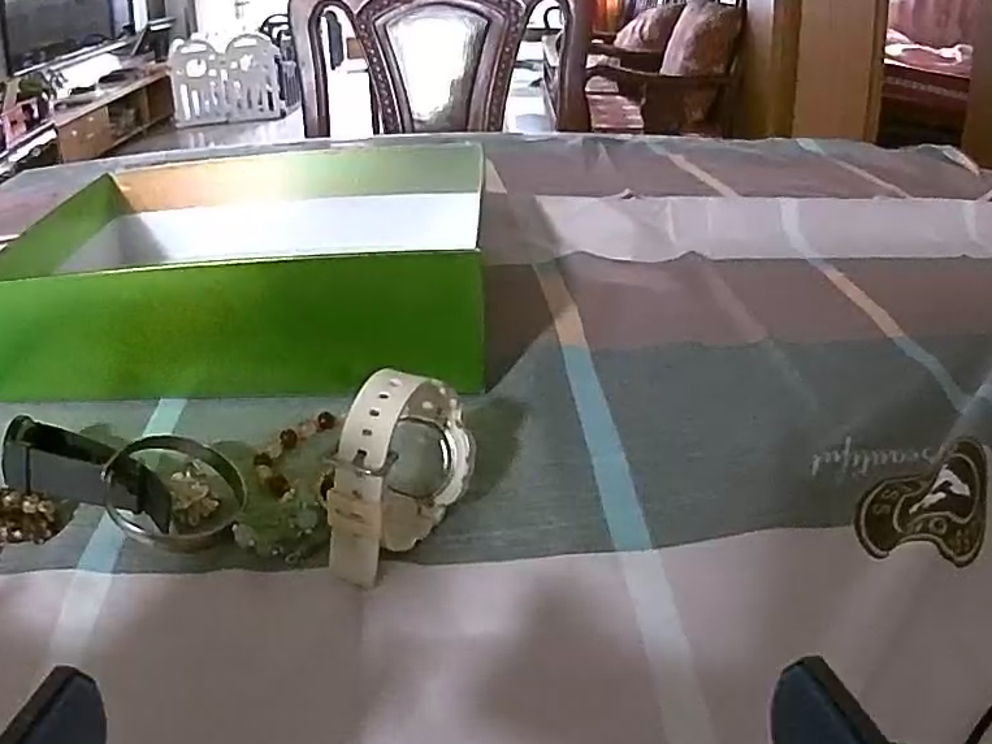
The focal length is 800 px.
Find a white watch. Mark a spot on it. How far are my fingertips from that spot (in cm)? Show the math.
Where the fingertips would meet: pixel (449, 661), depth ≈ 12.9 cm
White watch: pixel (377, 519), depth ≈ 26.8 cm
Ahead = object depth − fingertip depth = 26.8 − 12.9 = 13.9 cm
Right of the fingertips ≈ -2.3 cm
Down from the fingertips ≈ -1.0 cm
Straight-line distance = √(ahead² + right² + down²) = √(13.9² + (-2.3)² + (-1.0)²) = 14.1 cm
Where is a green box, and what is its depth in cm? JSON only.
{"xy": [291, 267], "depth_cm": 34.5}
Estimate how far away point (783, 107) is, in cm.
205.0
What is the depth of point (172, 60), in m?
4.496
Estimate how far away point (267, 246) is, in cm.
54.0
